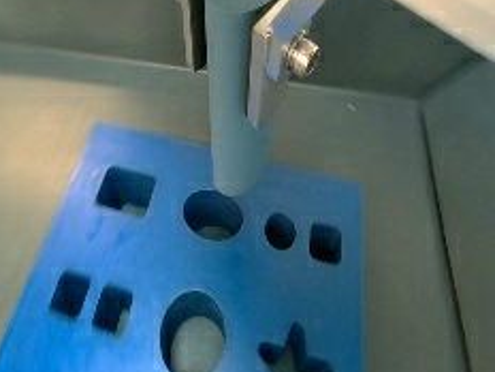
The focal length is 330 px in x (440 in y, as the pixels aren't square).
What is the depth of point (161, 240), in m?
0.247
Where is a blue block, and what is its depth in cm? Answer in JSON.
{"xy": [141, 242], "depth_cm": 24.6}
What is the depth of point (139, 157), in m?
0.280
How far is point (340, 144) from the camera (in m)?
0.343
